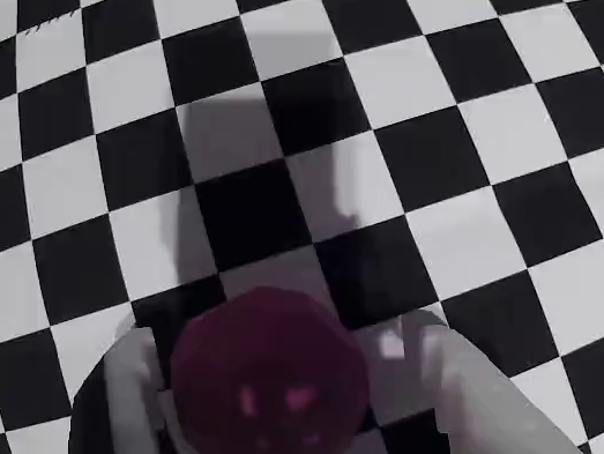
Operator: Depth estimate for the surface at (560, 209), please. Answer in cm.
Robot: 13.0cm.
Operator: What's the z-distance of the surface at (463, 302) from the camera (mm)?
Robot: 125mm.
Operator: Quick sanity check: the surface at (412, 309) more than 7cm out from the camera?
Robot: Yes.
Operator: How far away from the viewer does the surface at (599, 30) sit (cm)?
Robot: 14.1cm.
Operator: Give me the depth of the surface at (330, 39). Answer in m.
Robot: 0.144m.
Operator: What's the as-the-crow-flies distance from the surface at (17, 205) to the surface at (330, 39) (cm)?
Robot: 8.5cm.
